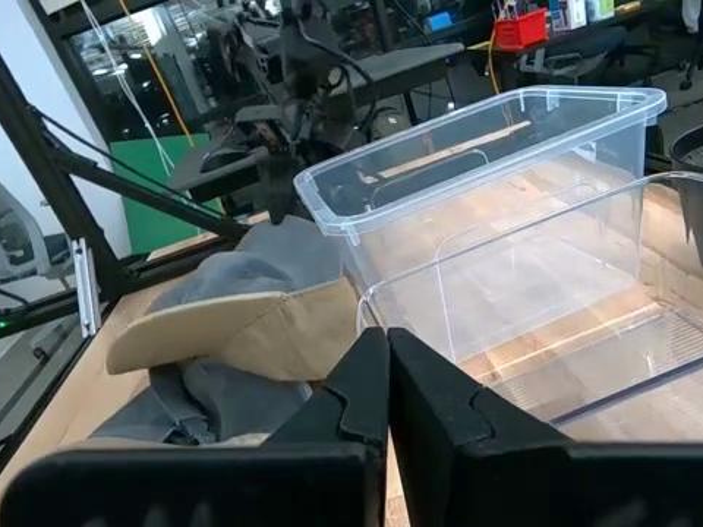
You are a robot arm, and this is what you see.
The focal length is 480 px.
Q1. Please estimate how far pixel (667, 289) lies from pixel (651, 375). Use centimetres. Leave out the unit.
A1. 10.1

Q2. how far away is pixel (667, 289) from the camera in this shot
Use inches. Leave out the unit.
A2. 14.6

